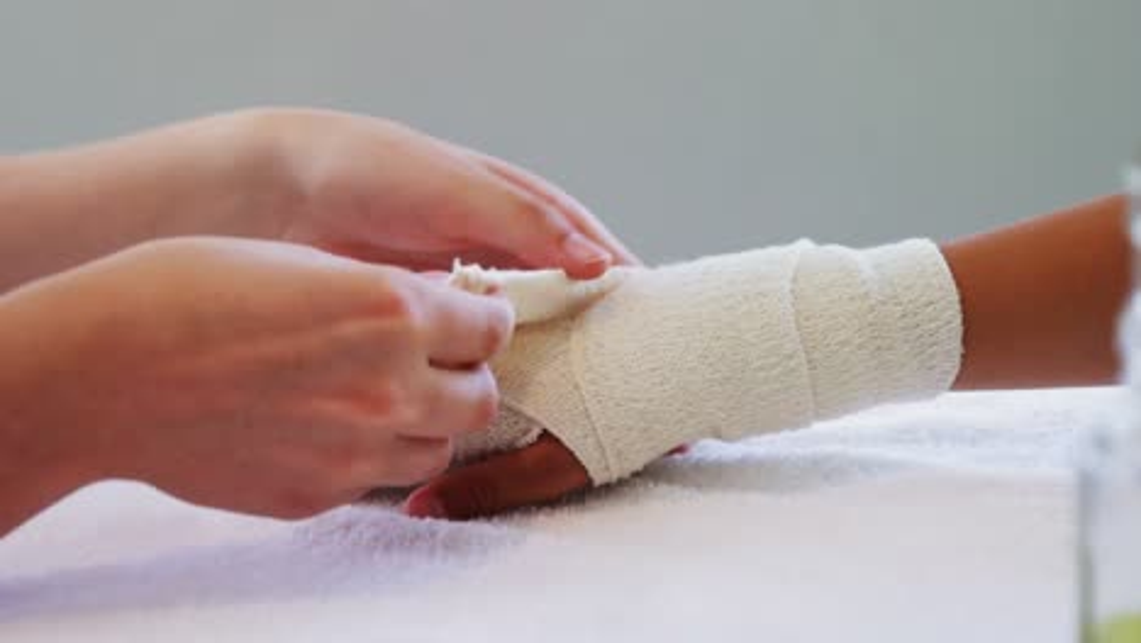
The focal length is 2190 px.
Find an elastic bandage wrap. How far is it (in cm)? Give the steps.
Pixel: (722, 351)
Endpoints: (459, 449), (956, 308)
Size in pixels = sqrt((956 - 459)^2 + (449 - 308)^2) = 517 px
Real size: about 21.0 cm
Depth = focal length * real size / size in pixels = 2190 * 21.0 / 517 = 89.0 cm
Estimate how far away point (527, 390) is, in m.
0.889
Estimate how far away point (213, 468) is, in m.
0.781
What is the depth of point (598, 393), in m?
0.882
